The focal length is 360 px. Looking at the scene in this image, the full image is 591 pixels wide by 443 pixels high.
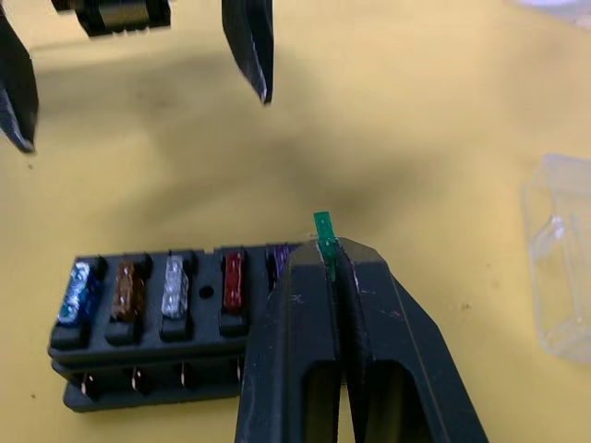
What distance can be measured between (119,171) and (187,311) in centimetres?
10.2

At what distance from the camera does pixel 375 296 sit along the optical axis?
0.069m

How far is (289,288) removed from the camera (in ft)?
0.231

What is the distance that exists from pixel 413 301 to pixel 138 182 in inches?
5.74

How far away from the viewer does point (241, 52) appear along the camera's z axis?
13.5 cm

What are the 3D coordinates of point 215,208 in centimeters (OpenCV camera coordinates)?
(-3.5, -0.5, 16.4)

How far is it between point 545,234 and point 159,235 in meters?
0.167

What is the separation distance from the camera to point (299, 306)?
0.066 meters

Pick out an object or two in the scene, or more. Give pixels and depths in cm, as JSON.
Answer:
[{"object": "green fuse", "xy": [324, 232], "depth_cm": 10.8}]

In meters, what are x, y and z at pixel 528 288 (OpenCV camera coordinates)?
(0.093, 0.027, 0.142)

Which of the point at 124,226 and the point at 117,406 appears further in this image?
the point at 124,226

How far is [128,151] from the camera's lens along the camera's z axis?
187mm

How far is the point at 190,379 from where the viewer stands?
0.114 meters

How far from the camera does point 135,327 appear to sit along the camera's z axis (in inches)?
4.11

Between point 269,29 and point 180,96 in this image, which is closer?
point 269,29

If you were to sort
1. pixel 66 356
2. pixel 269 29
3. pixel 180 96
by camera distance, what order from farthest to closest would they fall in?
pixel 180 96 → pixel 269 29 → pixel 66 356

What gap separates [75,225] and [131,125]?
2.80 inches

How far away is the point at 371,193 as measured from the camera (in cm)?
17.2
